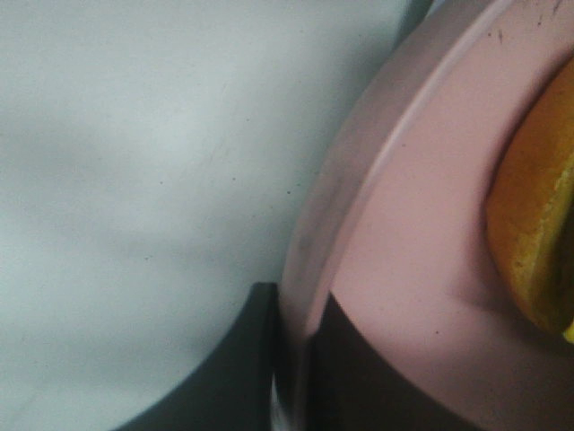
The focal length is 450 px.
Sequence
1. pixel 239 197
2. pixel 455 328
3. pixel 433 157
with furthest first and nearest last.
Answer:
pixel 239 197, pixel 455 328, pixel 433 157

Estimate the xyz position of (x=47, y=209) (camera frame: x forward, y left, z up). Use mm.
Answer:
(173, 92, -5)

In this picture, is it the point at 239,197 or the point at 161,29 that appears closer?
the point at 161,29

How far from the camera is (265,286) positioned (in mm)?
112

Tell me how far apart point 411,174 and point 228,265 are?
0.424ft

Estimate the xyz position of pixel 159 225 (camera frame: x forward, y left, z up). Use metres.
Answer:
(0.198, 0.056, -0.012)

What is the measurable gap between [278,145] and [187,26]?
0.067m

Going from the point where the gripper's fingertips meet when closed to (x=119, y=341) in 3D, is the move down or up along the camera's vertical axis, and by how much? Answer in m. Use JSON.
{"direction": "down", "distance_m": 0.034}

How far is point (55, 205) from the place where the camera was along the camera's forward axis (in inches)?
6.85

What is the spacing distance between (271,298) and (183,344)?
0.138 metres

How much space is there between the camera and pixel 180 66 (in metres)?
0.182

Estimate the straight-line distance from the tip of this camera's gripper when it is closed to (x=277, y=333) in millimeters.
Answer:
21

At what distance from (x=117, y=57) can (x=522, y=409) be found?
195 mm

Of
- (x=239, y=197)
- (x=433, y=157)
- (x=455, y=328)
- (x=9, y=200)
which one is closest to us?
(x=433, y=157)

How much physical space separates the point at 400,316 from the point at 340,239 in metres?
0.062

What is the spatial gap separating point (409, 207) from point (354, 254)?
2.0 centimetres

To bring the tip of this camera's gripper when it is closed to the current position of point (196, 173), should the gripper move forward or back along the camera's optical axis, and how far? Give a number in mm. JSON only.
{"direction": "forward", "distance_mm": 79}

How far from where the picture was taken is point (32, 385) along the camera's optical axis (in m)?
0.191

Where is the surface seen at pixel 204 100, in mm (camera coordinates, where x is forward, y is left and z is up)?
(191, 35, 42)

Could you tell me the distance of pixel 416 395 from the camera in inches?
2.70

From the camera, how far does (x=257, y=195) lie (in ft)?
0.716

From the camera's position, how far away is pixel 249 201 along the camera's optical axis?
21.7 cm

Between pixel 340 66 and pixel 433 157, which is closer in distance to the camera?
pixel 433 157

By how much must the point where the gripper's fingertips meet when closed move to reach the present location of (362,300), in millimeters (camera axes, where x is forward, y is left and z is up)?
(1, -20, 4)

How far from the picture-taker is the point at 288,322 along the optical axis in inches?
3.78

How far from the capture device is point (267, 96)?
205mm
